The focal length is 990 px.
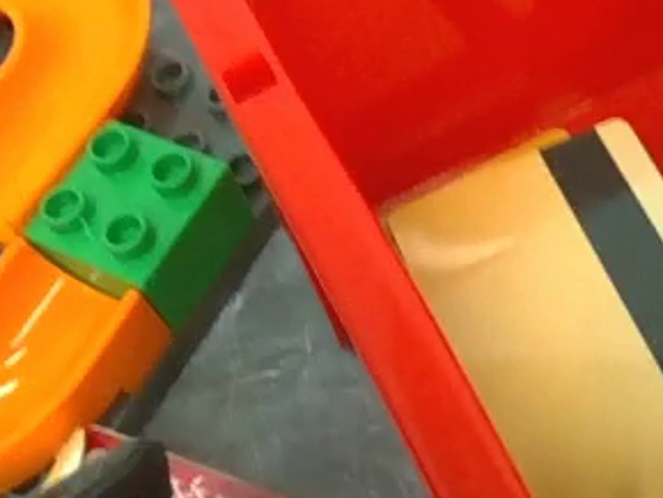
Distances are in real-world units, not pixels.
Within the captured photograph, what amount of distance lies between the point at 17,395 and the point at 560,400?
4.03 inches

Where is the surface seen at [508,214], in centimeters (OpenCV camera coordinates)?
(3.6, -0.7, 19.7)

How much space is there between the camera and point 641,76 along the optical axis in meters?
0.221

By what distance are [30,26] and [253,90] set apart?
11.2cm

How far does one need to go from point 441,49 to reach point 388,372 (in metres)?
0.090

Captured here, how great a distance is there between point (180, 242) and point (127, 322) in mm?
19

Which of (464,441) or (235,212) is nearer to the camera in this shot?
(464,441)

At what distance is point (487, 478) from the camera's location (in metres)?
0.108

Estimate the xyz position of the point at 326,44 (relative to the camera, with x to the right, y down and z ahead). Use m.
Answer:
(0.000, -0.035, 0.177)

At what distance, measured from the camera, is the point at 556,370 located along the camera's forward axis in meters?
0.178

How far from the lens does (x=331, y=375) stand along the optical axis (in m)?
0.206

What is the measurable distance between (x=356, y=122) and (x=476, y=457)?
0.095 m

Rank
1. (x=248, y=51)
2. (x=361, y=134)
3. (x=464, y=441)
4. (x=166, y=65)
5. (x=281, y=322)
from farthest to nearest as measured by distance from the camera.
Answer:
1. (x=166, y=65)
2. (x=281, y=322)
3. (x=361, y=134)
4. (x=248, y=51)
5. (x=464, y=441)

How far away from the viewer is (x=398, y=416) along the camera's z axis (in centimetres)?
11.6

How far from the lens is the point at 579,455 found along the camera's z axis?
16.9 cm

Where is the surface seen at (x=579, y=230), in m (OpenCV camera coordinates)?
(0.049, -0.004, 0.191)

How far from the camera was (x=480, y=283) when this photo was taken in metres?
0.191

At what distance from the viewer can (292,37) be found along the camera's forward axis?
6.84 inches

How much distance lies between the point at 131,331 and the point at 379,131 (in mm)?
61

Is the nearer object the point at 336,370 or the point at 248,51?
the point at 248,51

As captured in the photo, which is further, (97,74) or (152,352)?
(97,74)

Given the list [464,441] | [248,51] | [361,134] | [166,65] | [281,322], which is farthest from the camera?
[166,65]

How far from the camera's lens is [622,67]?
217mm
